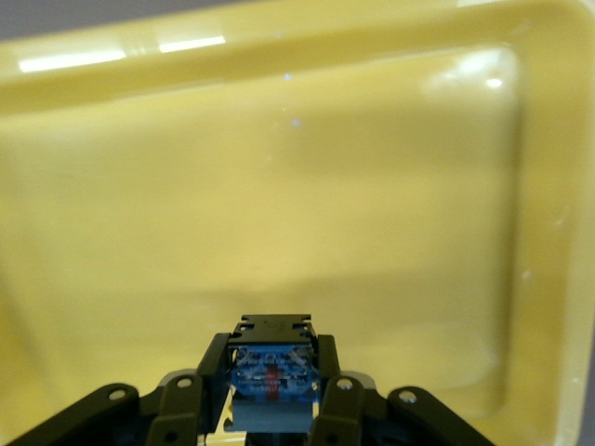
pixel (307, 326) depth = 15.8 centimeters
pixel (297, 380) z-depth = 14.6 centimeters
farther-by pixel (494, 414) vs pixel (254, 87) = 5.8 centimeters
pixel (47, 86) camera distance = 16.1 centimeters
